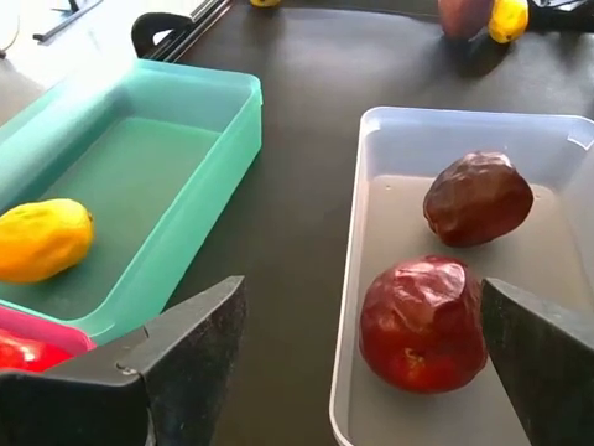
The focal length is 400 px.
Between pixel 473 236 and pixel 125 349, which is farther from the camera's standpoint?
pixel 473 236

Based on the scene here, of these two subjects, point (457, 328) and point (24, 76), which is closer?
point (457, 328)

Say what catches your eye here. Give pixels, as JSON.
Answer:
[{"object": "clear basket", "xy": [472, 122]}]

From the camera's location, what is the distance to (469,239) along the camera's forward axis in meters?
0.28

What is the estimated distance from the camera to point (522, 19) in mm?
467

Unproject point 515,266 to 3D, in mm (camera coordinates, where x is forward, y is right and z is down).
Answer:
(283, 162, 33)

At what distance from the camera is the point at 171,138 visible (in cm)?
41.6

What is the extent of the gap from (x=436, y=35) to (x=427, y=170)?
0.26 m

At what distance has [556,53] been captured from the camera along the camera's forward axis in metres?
0.46

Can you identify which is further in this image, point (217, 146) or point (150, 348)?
point (217, 146)

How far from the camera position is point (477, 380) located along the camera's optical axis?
239mm

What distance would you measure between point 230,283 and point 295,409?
174 millimetres

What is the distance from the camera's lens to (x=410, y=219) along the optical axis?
32.1 centimetres

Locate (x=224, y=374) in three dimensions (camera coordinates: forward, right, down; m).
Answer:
(0.092, -0.016, 0.035)

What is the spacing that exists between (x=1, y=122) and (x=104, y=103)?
184.0 cm

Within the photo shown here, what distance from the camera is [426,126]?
31.7cm

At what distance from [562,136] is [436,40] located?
0.871 ft

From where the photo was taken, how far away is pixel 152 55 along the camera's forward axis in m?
0.51
